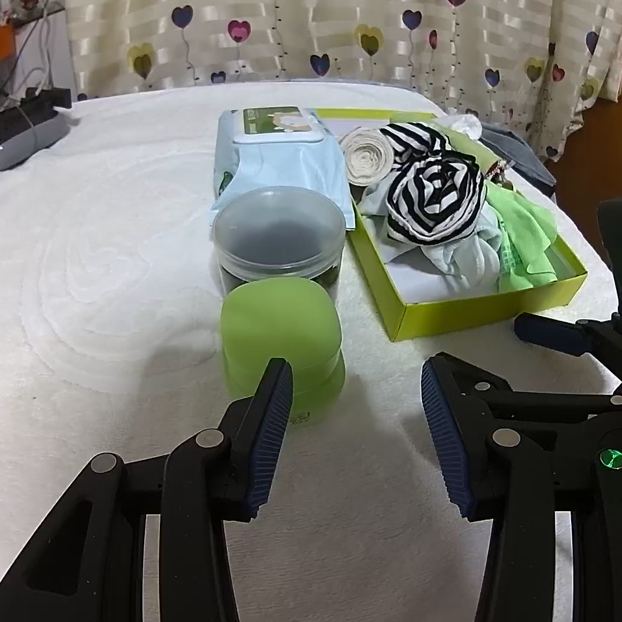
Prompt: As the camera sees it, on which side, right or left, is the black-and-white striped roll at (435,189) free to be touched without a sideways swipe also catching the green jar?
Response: Right.

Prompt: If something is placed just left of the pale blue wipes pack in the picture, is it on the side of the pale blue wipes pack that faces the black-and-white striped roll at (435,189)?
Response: No.

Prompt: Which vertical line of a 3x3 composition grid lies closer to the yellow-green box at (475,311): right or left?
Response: Right.

